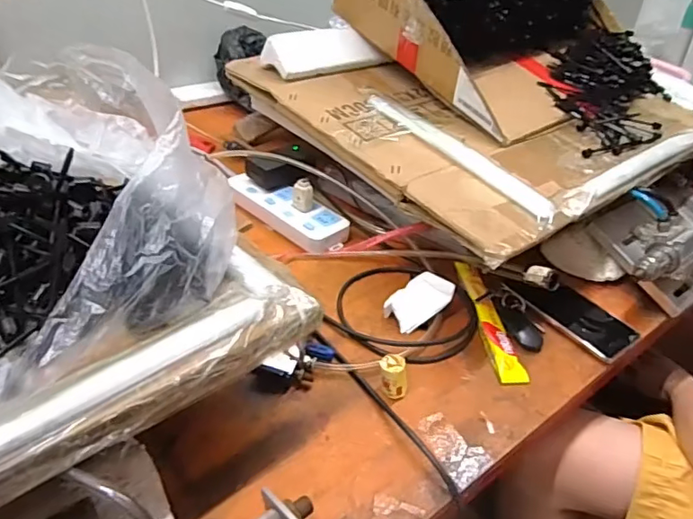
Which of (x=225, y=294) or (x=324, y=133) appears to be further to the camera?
(x=324, y=133)

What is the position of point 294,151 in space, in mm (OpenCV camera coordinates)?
(-81, -171, 838)

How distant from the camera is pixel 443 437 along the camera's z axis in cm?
50.5

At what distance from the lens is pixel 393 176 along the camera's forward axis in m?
0.65

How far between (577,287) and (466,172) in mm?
226

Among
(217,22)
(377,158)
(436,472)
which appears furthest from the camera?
(217,22)

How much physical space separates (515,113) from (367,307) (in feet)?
1.23

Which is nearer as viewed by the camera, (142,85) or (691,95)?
(142,85)

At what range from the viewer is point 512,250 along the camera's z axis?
55.5cm

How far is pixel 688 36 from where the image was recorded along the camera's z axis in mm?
1306

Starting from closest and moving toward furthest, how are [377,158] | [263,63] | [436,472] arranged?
1. [436,472]
2. [377,158]
3. [263,63]

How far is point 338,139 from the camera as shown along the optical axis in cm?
69.9

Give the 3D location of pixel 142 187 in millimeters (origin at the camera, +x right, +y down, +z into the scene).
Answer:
(-143, -51, 380)

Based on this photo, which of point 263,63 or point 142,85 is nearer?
point 142,85

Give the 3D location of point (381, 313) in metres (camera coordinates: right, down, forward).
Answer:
(0.044, 0.065, 0.642)

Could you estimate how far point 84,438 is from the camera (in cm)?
33.9

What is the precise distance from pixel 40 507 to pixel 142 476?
0.218 feet

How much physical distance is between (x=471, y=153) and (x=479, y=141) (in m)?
0.05

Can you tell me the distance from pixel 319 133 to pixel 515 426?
1.469ft

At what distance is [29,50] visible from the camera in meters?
0.90

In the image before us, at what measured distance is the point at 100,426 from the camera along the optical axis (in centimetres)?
34.6

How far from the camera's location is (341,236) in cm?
74.6

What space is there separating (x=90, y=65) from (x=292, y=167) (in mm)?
311
